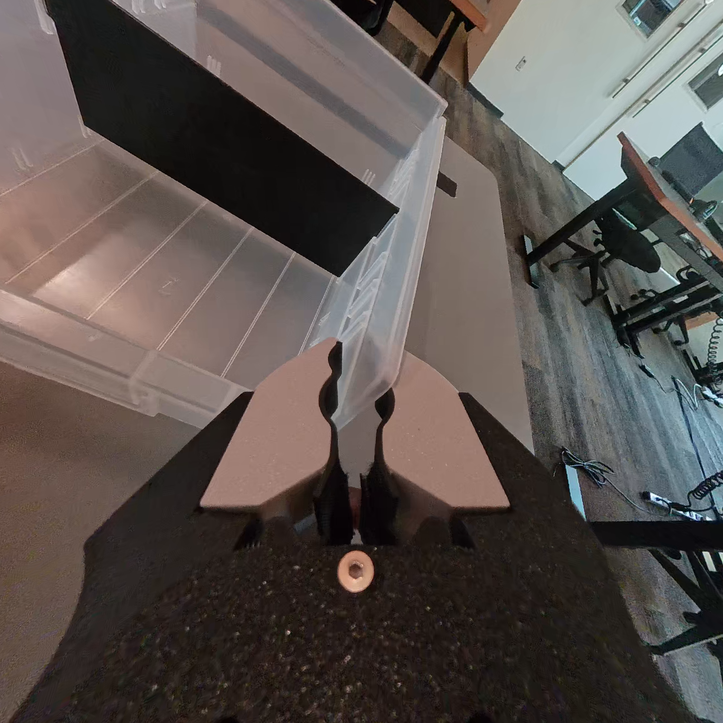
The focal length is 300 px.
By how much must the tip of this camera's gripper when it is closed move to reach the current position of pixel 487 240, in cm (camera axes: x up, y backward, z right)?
(15.9, -27.5, 17.7)

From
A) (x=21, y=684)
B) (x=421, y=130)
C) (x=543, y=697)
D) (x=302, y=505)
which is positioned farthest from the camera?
(x=421, y=130)

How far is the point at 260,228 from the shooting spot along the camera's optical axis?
21.3cm

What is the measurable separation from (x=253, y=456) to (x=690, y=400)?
380.7 centimetres

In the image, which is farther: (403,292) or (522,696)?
(403,292)

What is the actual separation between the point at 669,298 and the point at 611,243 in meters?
0.616

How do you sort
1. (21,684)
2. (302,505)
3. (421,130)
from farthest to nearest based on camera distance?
(421,130), (21,684), (302,505)

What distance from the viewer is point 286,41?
0.242 meters

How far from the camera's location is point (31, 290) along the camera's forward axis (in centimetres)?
14.7

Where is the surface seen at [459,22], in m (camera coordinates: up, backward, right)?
(1.495, -1.337, 0.431)

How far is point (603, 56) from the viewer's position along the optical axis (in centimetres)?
313.8

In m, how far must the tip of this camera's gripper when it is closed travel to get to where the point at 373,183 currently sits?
0.215

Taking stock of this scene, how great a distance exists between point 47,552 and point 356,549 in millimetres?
137

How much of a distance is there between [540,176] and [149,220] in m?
4.425

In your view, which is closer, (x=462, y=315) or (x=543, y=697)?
(x=543, y=697)

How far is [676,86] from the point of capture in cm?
321.2

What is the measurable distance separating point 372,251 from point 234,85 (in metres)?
0.224

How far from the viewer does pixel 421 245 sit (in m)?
0.140

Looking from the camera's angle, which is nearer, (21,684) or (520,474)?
(520,474)

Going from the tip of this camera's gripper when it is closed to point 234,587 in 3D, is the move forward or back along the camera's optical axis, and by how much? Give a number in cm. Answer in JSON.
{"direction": "back", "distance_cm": 9.7}

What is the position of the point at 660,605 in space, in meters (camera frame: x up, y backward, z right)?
(-1.070, -1.331, 1.311)

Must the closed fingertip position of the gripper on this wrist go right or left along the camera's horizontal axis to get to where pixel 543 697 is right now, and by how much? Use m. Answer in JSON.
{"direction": "right", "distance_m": 0.025}

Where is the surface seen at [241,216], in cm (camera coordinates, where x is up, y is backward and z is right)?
(10.0, -20.9, -8.2)

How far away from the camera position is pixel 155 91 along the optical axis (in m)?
0.160

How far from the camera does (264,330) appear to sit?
198mm

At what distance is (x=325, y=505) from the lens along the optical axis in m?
0.156

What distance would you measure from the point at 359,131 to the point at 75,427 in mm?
309
